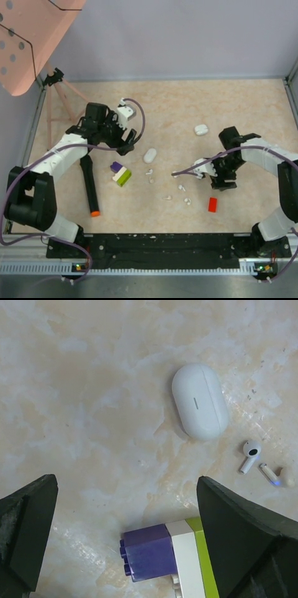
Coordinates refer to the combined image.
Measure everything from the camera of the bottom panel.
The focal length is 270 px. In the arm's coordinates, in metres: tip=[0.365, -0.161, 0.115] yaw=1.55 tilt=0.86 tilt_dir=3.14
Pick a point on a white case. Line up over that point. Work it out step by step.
White case: at (200, 401)
Going straight down, the gripper lands at: (126, 469)
Error right in the picture ≈ 0.061 m
Error up in the picture ≈ 0.058 m
Picture right, in the arm's axes = (cos(yaw), sin(yaw)) = (cos(1.55), sin(1.55)) = (0.021, 1.000)
Picture up, in the arm's axes = (-sin(yaw), cos(yaw)) = (-1.000, 0.021)
Move = error right * picture right + error up * picture up = 0.061 * (0.021, 1.000) + 0.058 * (-1.000, 0.021) = (-0.057, 0.062) m
Target = tip + move = (0.365, -0.161) + (-0.057, 0.062) = (0.308, -0.099) m
Distance to move = sqrt((-0.057)^2 + 0.062^2) = 0.084 m
Lined up before the move (within 0.02 m)? 0.084 >= 0.02, so no
